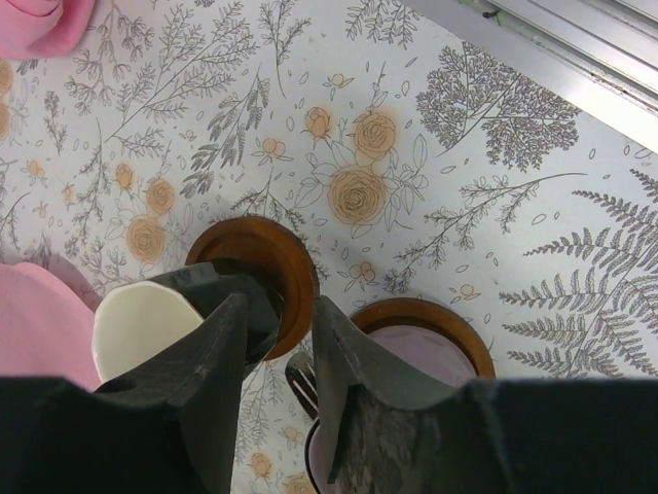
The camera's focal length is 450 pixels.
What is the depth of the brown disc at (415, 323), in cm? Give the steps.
Actual span ≈ 7.9 cm
Edges: (367, 305), (487, 351)
Apparent span = sqrt((487 - 367)^2 + (351 - 305)^2) = 129 px
Depth = focal length * actual span / apparent span = 450 * 7.9 / 129 = 27.6 cm
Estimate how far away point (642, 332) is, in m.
0.247
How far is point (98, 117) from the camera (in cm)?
37.0
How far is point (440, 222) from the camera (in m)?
0.279
